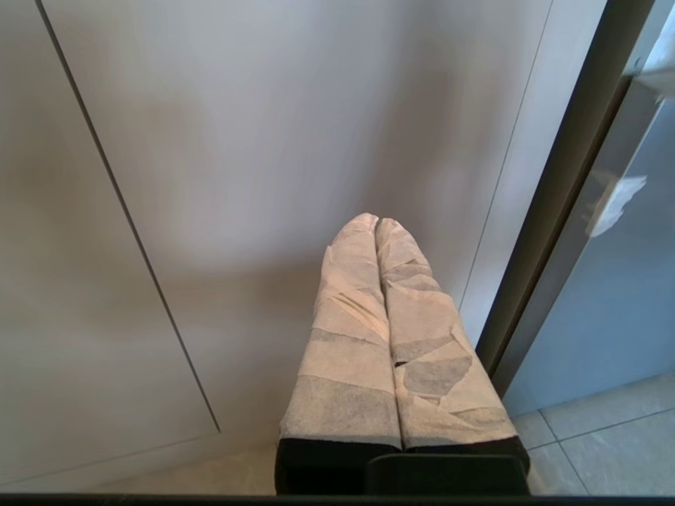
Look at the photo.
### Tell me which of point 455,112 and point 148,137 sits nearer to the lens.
point 148,137

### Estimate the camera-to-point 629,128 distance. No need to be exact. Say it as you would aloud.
fifty-three centimetres

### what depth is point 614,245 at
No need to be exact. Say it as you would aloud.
sixty-five centimetres

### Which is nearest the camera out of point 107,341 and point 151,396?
point 107,341

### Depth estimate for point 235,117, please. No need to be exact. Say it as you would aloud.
forty-five centimetres

